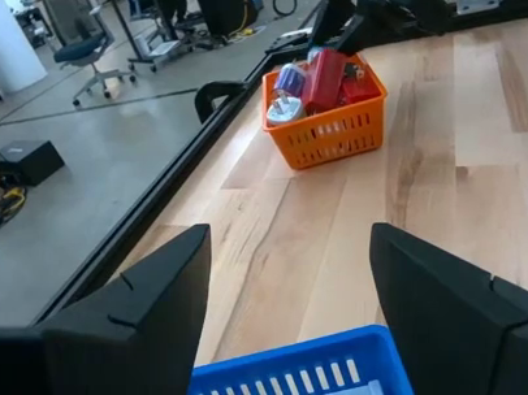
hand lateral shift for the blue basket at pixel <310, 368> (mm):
14 right
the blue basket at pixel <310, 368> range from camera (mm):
186
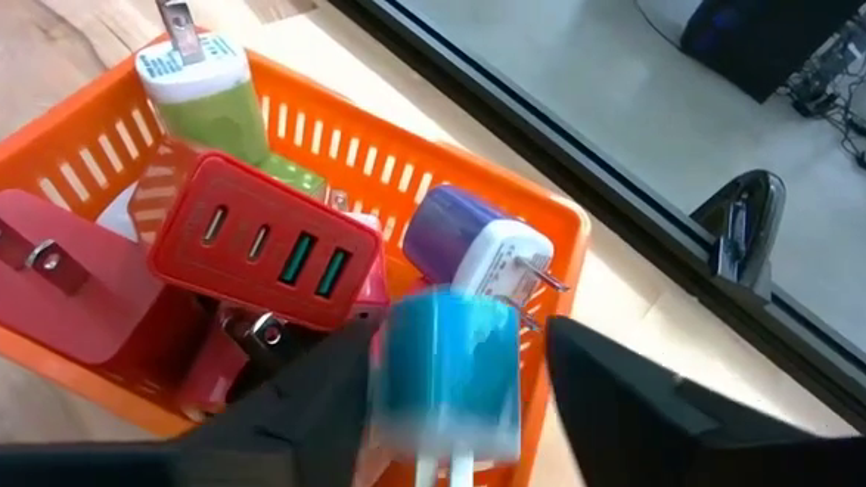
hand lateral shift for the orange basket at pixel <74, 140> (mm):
111 left
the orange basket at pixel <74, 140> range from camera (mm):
135
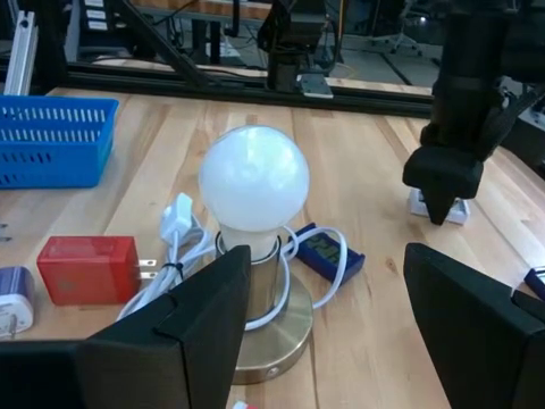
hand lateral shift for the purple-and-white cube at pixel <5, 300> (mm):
196 left
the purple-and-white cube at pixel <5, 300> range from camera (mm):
229
